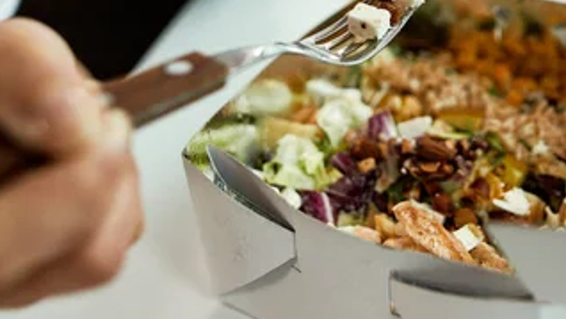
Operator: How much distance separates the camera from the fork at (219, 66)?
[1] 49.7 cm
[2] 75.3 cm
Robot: 1
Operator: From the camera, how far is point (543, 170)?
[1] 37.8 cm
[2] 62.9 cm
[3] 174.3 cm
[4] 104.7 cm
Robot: 2
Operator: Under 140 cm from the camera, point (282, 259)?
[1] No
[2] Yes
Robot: 2
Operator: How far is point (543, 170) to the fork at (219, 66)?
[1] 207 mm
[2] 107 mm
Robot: 1
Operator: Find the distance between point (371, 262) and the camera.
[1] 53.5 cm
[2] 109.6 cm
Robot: 1
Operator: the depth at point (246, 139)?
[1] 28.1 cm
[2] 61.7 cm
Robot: 2
